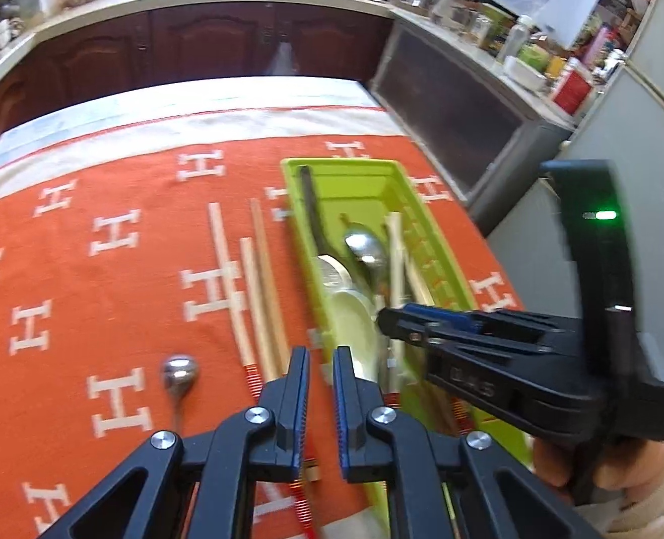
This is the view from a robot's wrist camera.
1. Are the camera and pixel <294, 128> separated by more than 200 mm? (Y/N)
Y
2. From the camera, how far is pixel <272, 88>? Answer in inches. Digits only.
16.5
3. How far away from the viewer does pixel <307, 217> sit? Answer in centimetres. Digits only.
24.9
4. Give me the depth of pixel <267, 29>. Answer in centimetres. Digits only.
68.8
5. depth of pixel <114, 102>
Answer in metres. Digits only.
0.331
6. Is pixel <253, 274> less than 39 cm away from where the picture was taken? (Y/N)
Y
